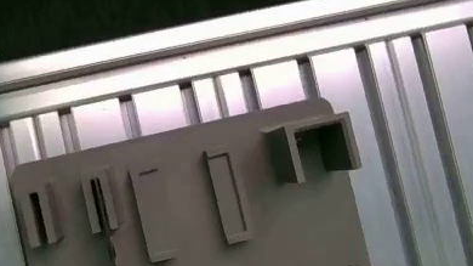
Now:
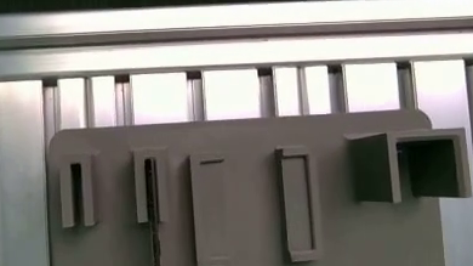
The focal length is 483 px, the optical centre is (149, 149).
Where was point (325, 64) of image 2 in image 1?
[236, 71]
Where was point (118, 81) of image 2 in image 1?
[62, 114]
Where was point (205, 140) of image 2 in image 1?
[142, 153]
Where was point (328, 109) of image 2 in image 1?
[244, 109]
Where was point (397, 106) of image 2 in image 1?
[302, 96]
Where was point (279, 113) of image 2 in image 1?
[203, 119]
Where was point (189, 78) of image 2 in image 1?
[123, 101]
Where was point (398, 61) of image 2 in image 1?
[297, 57]
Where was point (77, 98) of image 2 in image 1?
[28, 135]
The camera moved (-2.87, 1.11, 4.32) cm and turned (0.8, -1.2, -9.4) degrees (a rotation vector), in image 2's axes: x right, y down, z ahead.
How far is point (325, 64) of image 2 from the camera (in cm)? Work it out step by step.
In image 1: (236, 71)
Lens distortion: small
Corrected for the turn = (236, 71) rotated by (-0.8, 1.2, 9.4) degrees = (257, 94)
Disparity in x = 257 - 325 = -68 px
Pixels from centre = 257 - 149 = 108 px
Depth = (focal length * move right - pixels from centre * move ahead) / disparity = (483 * (-2.87) - 108 * 4.32) / (-68) = (-1386.21 - 466.56) / (-68) = -1852.77 / (-68) = 27.2 cm
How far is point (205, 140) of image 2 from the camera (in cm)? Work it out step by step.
In image 1: (142, 153)
Lens distortion: small
Corrected for the turn = (142, 153) rotated by (-0.8, 1.2, 9.4) degrees = (151, 159)
Disparity in x = 151 - 205 = -54 px
Pixels from centre = 151 - 149 = 2 px
Depth = (focal length * move right - pixels from centre * move ahead) / disparity = (483 * (-2.87) - 2 * 4.32) / (-54) = (-1386.21 - 8.64) / (-54) = -1394.85 / (-54) = 25.8 cm
